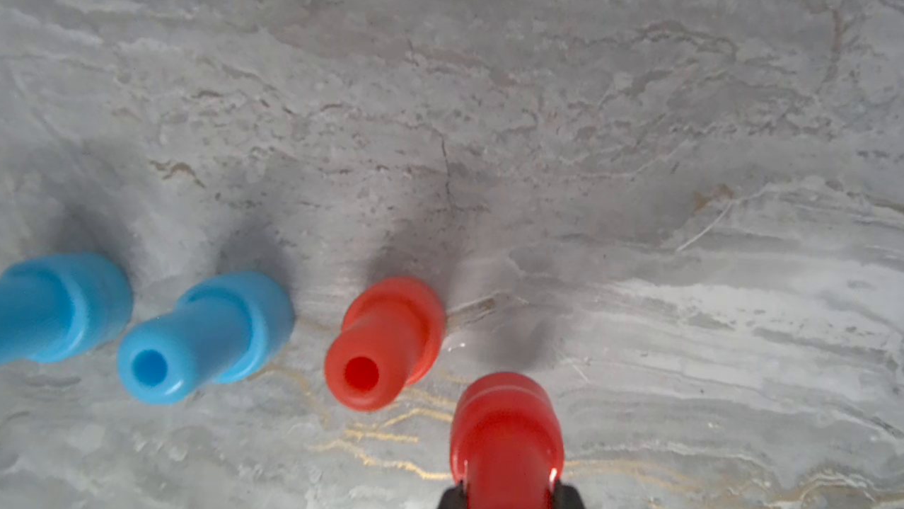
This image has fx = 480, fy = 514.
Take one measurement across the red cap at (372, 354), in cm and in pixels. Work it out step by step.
Physical size ~ 3.6 cm
Edge pixels: (333, 394), (434, 293)
Size in pixels = sqrt((434 - 333)**2 + (394 - 293)**2) = 143 px
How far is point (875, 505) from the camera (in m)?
0.145
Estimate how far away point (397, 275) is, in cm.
13.8
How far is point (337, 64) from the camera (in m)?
0.131
